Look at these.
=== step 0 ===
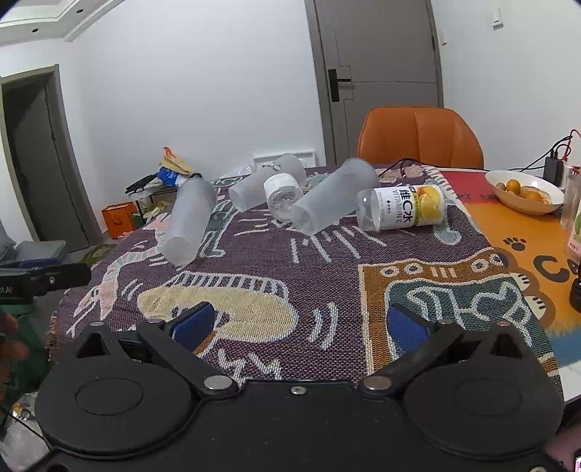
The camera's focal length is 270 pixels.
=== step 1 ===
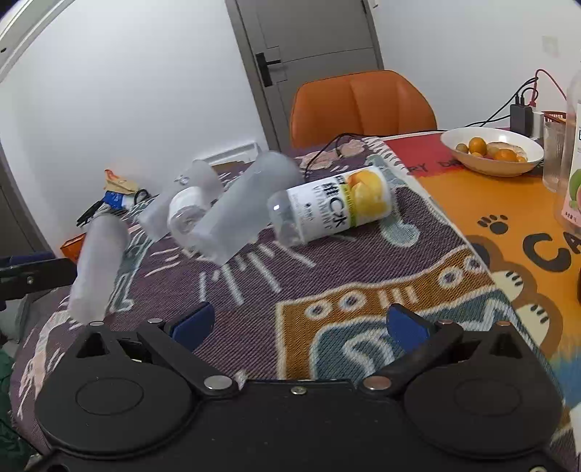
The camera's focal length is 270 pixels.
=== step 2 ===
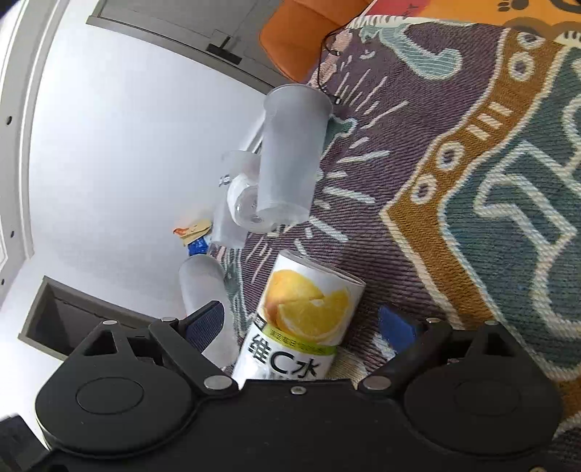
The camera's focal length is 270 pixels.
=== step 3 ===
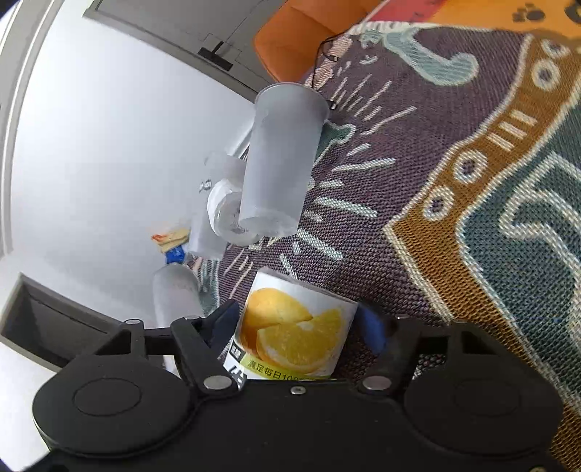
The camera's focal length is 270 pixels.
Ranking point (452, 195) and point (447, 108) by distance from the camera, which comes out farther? point (447, 108)
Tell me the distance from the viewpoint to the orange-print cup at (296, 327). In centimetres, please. 11.5
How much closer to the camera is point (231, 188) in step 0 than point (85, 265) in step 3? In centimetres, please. 137.1
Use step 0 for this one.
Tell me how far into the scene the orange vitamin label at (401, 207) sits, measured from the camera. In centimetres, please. 35.1
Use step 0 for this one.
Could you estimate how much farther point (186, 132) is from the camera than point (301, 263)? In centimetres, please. 150.7
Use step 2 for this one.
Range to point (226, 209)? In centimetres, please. 41.2
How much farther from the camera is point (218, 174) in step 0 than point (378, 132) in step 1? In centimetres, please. 121.1
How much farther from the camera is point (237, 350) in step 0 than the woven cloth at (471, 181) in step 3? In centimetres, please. 11.7
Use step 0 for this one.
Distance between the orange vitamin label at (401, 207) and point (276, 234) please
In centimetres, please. 19.4
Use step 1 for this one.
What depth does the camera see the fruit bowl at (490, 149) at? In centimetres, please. 36.0
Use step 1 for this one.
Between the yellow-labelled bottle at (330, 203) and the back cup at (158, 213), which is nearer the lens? yellow-labelled bottle
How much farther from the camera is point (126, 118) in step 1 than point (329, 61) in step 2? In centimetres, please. 109.7
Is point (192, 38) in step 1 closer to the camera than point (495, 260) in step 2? Nope
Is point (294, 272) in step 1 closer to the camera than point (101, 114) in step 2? Yep
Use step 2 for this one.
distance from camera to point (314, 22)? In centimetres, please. 60.1
